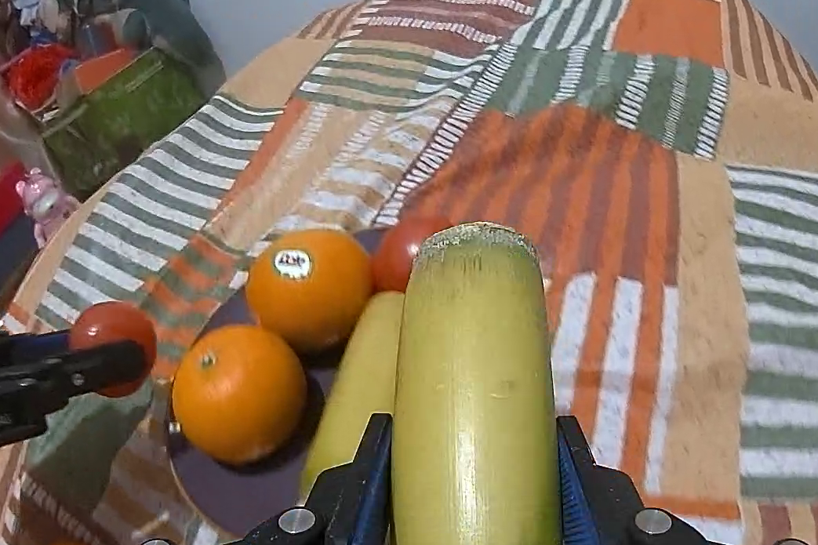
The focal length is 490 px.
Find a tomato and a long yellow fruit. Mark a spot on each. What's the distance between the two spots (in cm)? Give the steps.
Tomato: pixel (402, 241), depth ~ 22.3 cm
Long yellow fruit: pixel (476, 510), depth ~ 9.1 cm
Difference across the image ~ 7.9 cm
Depth difference = 22.3 - 9.1 = 13.2 cm
Straight-line distance = sqrt(difference across the image**2 + depth difference**2) = sqrt(7.9**2 + 13.2**2) = 15.4 cm
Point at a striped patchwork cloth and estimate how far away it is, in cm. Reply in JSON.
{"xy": [764, 346], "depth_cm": 18.4}
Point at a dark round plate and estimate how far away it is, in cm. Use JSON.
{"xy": [237, 499], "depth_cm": 18.1}
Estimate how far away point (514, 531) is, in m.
0.09
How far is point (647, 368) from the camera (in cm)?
19.3
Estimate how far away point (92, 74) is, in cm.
95.8
